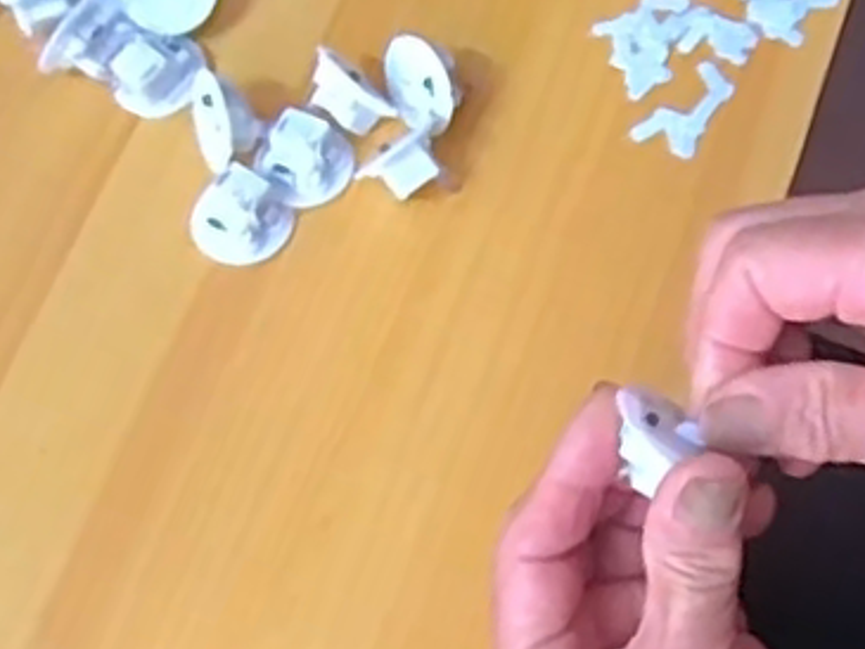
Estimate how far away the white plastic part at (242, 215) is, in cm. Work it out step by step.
Edges: (204, 256), (275, 185)
True size ≈ 3.3 cm
Apparent size = √((275 - 204)² + (256 - 185)²) = 100 px
Focal length ≈ 1320 px
Distance from the camera = focal length · true size / apparent size = 1320 · 3.3 / 100 = 43.6 cm
